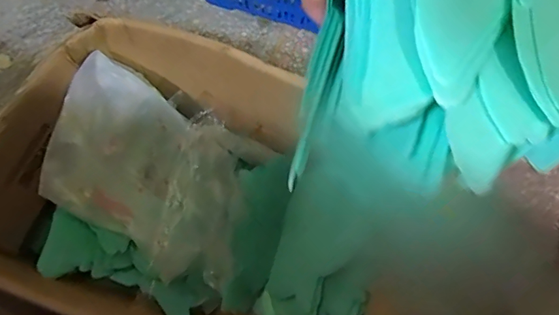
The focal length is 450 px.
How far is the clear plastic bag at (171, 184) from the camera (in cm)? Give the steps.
Endpoints: (45, 153), (231, 259)
Physical span: about 35.8 cm
Span in pixels = sqrt((231 - 45)^2 + (259 - 153)^2) = 214 px
Distance = focal length * physical span / span in pixels = 450 * 35.8 / 214 = 75.3 cm
